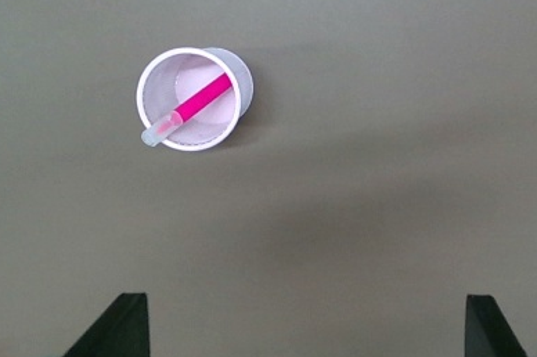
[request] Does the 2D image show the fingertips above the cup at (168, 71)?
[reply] no
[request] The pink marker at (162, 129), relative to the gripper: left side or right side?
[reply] left
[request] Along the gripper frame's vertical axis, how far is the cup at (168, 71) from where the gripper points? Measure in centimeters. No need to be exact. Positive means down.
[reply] -6
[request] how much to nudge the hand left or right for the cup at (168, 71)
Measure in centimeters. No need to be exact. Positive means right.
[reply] -16
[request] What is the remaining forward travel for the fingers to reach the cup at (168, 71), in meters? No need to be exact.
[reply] 0.35
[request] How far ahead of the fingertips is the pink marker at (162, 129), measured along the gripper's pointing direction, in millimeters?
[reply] 299
